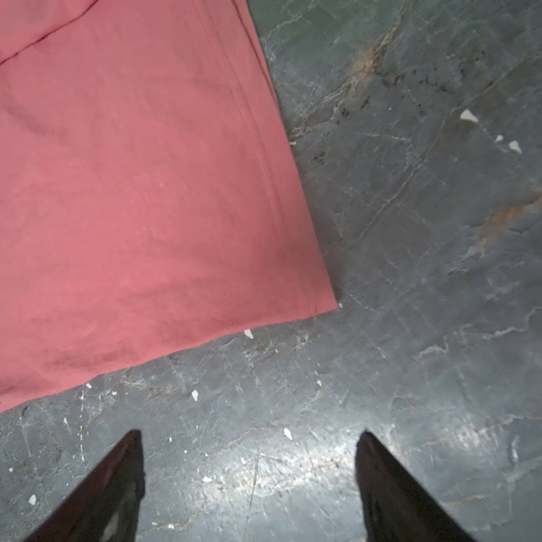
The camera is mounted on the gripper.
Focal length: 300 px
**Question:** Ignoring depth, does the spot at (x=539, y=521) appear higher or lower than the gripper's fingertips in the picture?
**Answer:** lower

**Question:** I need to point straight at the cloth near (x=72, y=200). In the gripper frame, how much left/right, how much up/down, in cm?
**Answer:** 12.2 left and 3.4 up

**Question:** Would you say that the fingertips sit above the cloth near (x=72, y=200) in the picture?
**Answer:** no

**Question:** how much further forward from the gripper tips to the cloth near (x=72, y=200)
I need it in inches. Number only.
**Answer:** 5.9

